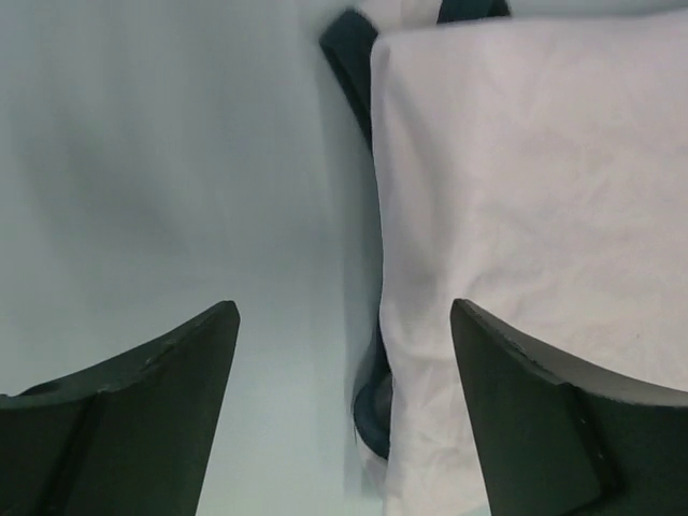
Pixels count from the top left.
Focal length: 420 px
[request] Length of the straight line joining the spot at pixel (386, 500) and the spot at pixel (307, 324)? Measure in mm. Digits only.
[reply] 96
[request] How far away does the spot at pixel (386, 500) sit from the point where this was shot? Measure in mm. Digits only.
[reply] 196
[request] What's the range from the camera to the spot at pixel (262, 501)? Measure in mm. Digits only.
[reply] 192
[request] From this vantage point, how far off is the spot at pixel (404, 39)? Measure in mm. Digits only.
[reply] 149
